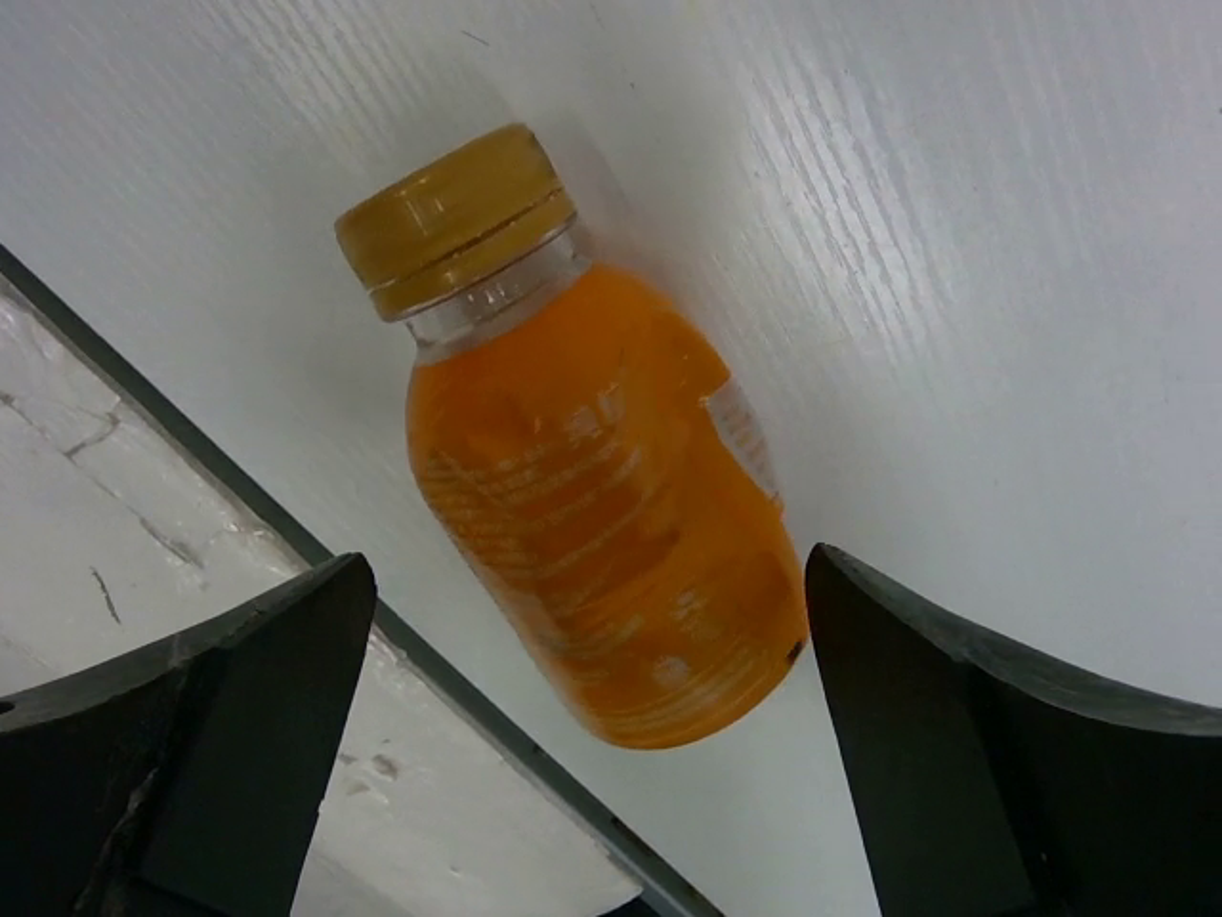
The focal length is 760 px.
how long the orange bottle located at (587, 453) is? 11.5 centimetres.
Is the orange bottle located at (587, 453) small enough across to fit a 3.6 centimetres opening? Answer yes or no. no
